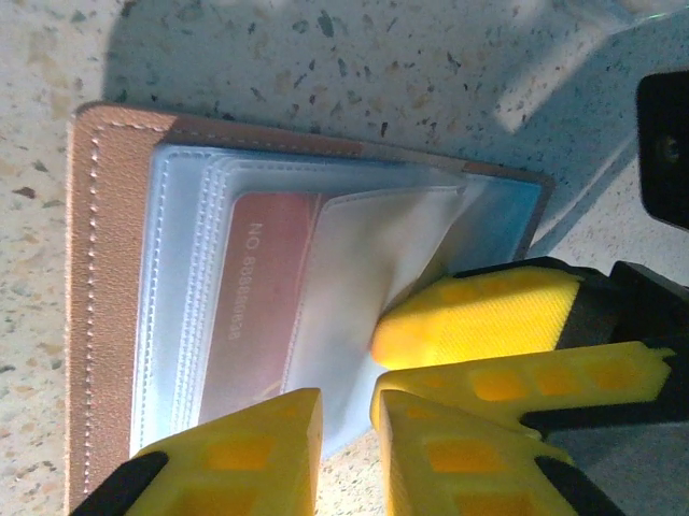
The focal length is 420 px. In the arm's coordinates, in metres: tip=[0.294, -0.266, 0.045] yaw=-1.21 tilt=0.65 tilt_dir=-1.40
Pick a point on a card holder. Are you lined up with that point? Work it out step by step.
Card holder: pixel (102, 301)
Going straight down, the gripper lands at: (289, 341)
Offset right in the image ≈ -0.037 m
Offset up in the image ≈ 0.028 m
Image right, in the arm's axes = (cos(yaw), sin(yaw)) = (cos(-1.21), sin(-1.21)) = (0.353, -0.936)
Image up, in the arm's axes = (-sin(yaw), cos(yaw)) = (0.936, 0.353)
Move = offset right × image right + offset up × image up = -0.037 × (0.353, -0.936) + 0.028 × (0.936, 0.353) = (0.013, 0.045) m
Goal = tip + move = (0.294, -0.266) + (0.013, 0.045) = (0.307, -0.221) m
Distance to move = √(0.013² + 0.045²) = 0.047 m
Lined up (within 0.02 m)? 0.047 ≥ 0.02, so no
